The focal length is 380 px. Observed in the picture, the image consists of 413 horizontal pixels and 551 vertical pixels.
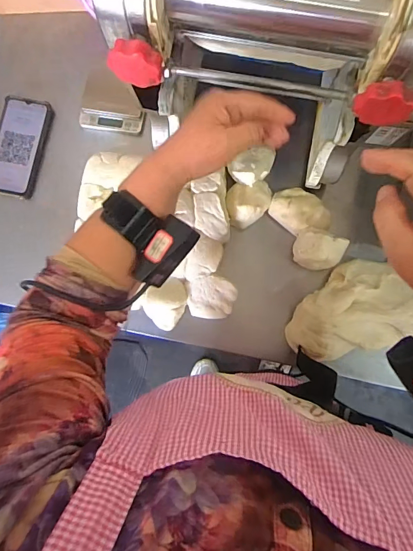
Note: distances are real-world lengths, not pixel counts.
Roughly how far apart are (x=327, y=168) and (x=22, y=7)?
1.933 feet

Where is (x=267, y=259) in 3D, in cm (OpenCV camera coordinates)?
(10.1, -2.6, 63.1)

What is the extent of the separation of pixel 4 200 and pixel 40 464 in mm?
531

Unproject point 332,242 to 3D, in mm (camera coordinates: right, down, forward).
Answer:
(184, -47, 554)

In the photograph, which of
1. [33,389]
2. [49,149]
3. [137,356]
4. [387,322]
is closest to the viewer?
[33,389]

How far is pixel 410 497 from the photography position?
257 millimetres

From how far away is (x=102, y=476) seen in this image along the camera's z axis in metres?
0.224

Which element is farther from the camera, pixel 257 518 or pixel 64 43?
pixel 64 43

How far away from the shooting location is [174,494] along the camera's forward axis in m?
0.223

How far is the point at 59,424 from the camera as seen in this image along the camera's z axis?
254 mm

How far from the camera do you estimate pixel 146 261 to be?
0.361 m

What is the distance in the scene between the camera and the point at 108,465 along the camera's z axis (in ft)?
0.757

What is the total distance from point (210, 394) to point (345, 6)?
0.335 metres

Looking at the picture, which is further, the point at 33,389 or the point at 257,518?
the point at 33,389

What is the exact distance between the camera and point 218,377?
35.4cm

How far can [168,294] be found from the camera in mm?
564

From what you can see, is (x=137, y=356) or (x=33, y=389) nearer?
(x=33, y=389)

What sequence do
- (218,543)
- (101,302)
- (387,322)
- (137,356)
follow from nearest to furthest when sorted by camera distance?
(218,543), (101,302), (387,322), (137,356)

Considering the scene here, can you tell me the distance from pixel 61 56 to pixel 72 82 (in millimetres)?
49

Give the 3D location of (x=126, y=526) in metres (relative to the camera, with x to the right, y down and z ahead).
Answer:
(-0.043, 0.136, 0.206)

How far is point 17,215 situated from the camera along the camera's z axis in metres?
0.633

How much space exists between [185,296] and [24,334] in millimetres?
274

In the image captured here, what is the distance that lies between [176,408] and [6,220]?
19.40 inches
